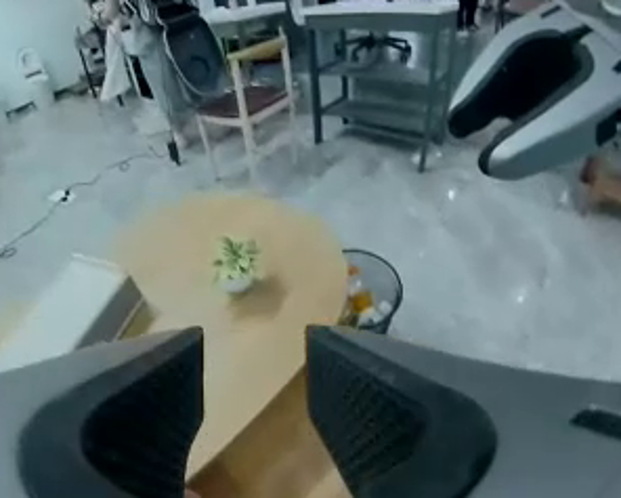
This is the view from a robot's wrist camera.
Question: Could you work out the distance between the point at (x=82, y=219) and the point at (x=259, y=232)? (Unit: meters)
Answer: 1.34

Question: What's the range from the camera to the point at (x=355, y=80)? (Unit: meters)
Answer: 1.89

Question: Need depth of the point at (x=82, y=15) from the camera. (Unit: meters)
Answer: 3.27

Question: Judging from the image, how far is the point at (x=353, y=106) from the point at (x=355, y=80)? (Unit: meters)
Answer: 0.23

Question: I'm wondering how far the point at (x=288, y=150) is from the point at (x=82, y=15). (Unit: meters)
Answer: 4.75

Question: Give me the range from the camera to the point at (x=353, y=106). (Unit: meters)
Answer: 1.82

